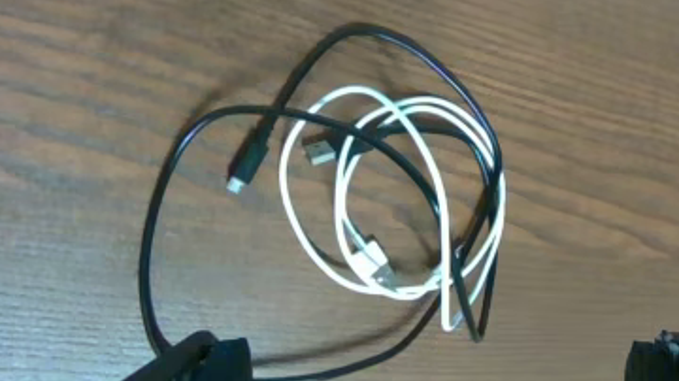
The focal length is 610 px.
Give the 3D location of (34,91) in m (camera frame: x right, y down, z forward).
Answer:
(-0.128, -0.043, 0.282)

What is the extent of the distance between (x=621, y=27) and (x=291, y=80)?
22.3 cm

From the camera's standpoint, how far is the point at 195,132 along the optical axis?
0.982 ft

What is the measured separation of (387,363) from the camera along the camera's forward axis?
334mm

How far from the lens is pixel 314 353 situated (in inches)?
12.71

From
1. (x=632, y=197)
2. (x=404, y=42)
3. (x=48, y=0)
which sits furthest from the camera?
(x=632, y=197)

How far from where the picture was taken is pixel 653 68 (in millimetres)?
383

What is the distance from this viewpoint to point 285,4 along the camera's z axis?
311 millimetres

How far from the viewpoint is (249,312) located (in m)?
0.312

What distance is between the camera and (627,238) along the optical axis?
38.1 centimetres

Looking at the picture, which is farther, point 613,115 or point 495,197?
point 613,115

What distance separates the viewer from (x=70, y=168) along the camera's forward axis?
28.7 centimetres

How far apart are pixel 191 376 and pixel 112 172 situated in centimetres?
22.0

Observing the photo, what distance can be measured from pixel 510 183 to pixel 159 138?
19.1 cm

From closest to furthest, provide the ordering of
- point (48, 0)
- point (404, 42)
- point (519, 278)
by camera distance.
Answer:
point (48, 0) → point (404, 42) → point (519, 278)

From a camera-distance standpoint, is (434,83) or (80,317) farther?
(434,83)

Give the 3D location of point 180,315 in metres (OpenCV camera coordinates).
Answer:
(-0.072, 0.057, 0.303)

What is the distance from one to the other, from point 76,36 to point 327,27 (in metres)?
0.113

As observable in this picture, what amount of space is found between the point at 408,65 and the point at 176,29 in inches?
4.64

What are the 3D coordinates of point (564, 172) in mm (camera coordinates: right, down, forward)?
(139, -11, 364)

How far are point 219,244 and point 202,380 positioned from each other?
21.7 cm

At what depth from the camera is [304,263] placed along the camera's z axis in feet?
1.047

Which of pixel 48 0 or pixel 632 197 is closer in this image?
pixel 48 0
